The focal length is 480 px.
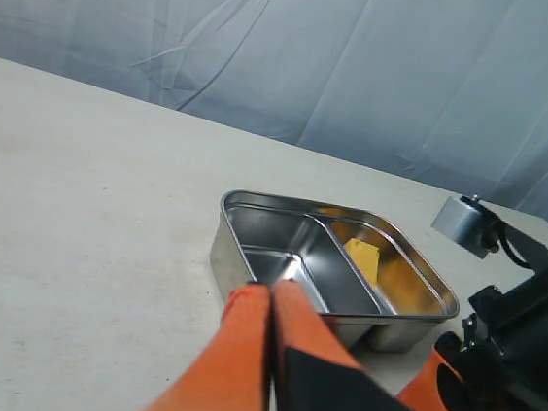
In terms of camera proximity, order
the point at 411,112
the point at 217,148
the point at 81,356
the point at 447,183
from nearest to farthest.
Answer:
the point at 81,356
the point at 217,148
the point at 411,112
the point at 447,183

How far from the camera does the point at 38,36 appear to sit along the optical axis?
26.04 inches

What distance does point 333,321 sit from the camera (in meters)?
0.377

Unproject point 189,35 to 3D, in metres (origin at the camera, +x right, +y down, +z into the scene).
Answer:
(-0.128, -0.259, 0.721)

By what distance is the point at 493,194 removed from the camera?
109.3cm

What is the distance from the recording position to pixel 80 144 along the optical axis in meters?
0.513

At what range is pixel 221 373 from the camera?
0.252ft

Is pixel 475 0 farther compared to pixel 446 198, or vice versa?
pixel 446 198

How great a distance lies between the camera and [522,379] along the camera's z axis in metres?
0.263

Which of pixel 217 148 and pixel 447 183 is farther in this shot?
pixel 447 183

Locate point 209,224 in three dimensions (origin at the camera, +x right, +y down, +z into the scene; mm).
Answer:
(-67, 20, 496)

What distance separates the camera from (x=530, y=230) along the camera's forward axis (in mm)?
948

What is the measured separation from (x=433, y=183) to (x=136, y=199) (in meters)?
0.737

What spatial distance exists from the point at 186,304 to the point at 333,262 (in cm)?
16.0

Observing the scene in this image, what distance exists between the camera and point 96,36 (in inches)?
26.89

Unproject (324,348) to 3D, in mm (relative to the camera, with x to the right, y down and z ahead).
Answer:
(9, 25, 85)

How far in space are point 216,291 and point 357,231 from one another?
191 millimetres

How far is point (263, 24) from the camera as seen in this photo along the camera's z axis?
74.0cm

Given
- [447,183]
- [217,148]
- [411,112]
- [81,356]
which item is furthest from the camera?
[447,183]

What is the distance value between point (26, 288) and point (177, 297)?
110 mm

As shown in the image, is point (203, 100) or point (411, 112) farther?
point (411, 112)

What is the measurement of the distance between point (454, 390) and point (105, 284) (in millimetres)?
255

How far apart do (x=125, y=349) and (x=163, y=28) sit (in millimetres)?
524
